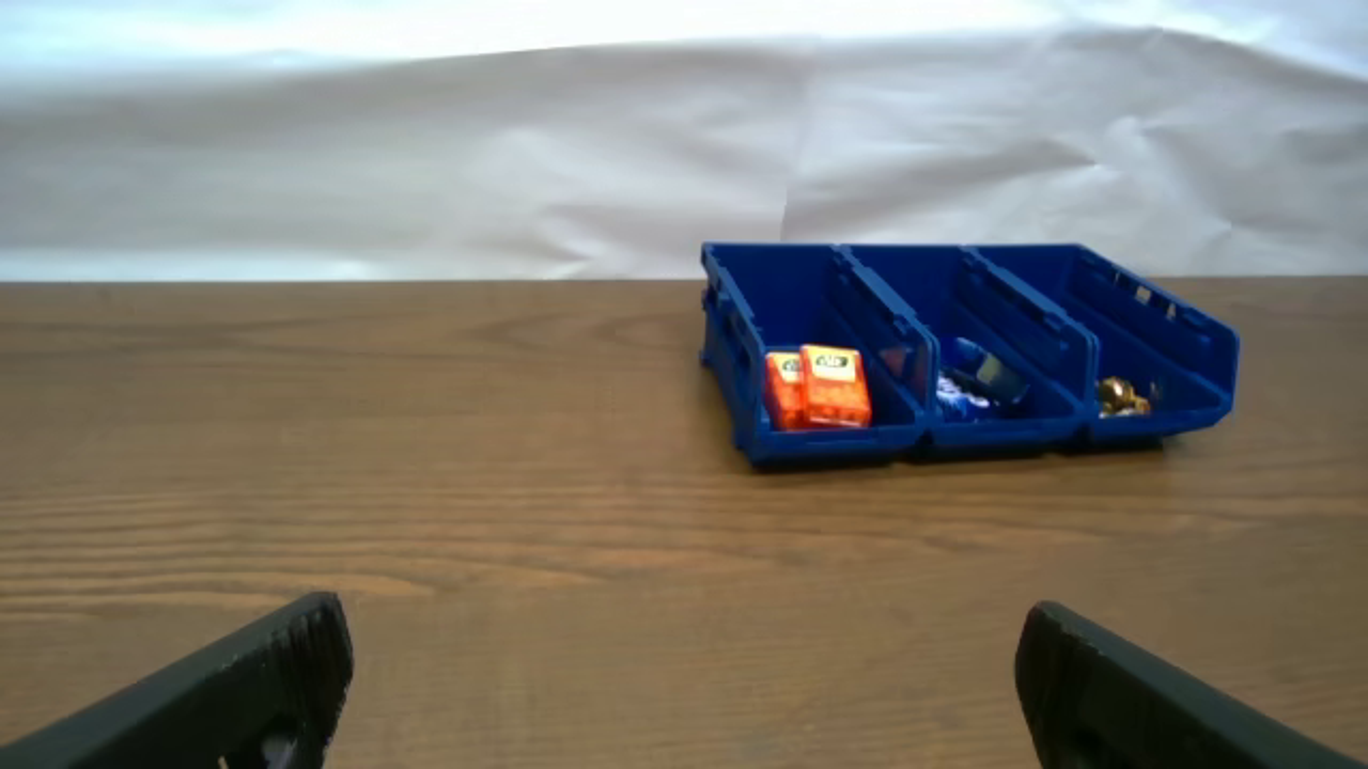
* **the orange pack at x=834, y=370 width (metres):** 0.037
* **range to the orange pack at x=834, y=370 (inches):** 15.9
